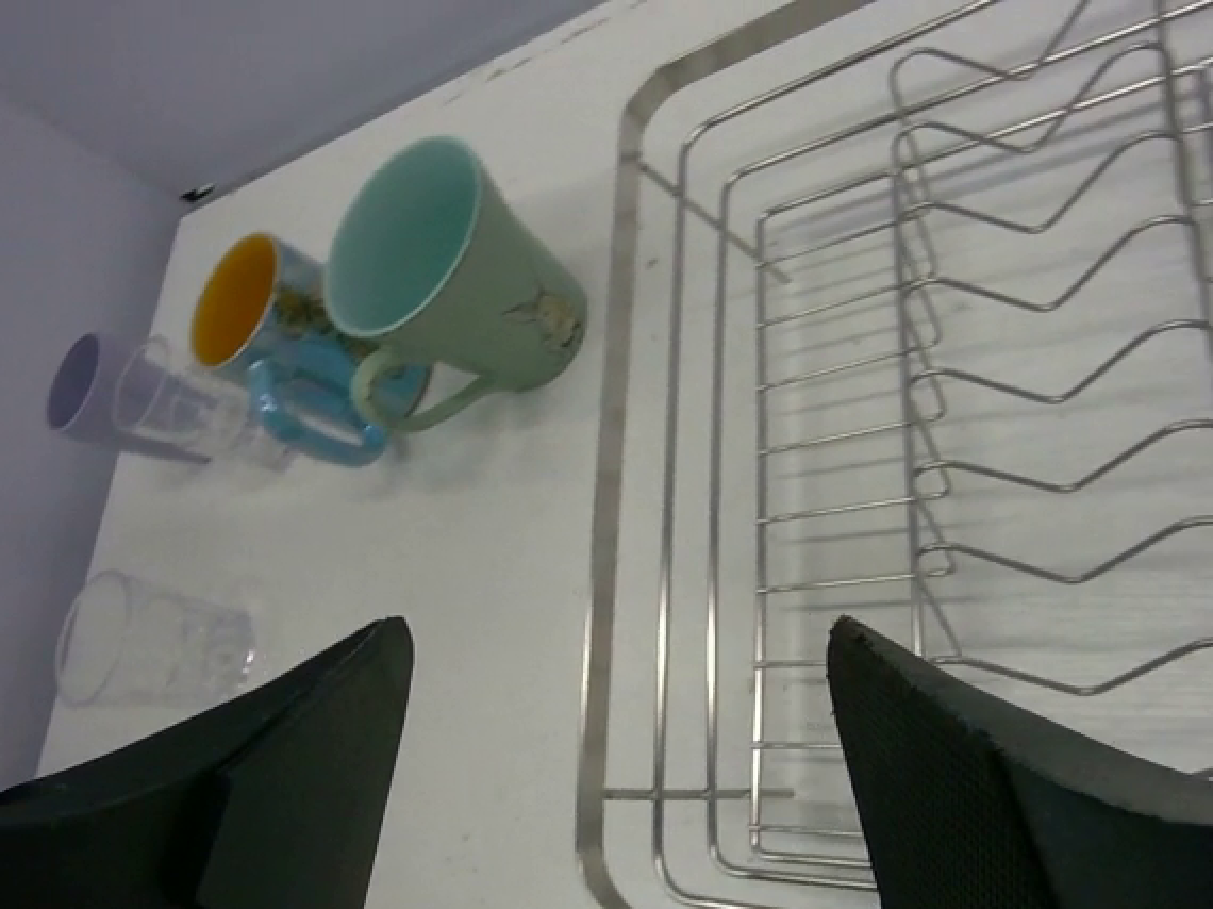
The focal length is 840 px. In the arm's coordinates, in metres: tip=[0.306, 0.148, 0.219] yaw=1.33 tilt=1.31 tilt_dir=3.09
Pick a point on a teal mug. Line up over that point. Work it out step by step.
Teal mug: at (456, 267)
Where the gripper would land: (940, 741)
Offset right in the image ≈ -0.146 m
Offset up in the image ≈ 0.199 m
Image right, in the arm's axes = (cos(yaw), sin(yaw)) = (cos(1.33), sin(1.33)) = (0.238, 0.971)
Image up, in the arm's axes = (-sin(yaw), cos(yaw)) = (-0.971, 0.238)
Move = offset right · image right + offset up · image up = -0.146 · (0.238, 0.971) + 0.199 · (-0.971, 0.238) = (-0.228, -0.094) m
Target = tip + move = (0.306, 0.148) + (-0.228, -0.094) = (0.078, 0.054) m
Length of the move = √((-0.228)² + (-0.094)²) = 0.247 m
Already lined up (within 0.02 m)? 0.247 ≥ 0.02, so no
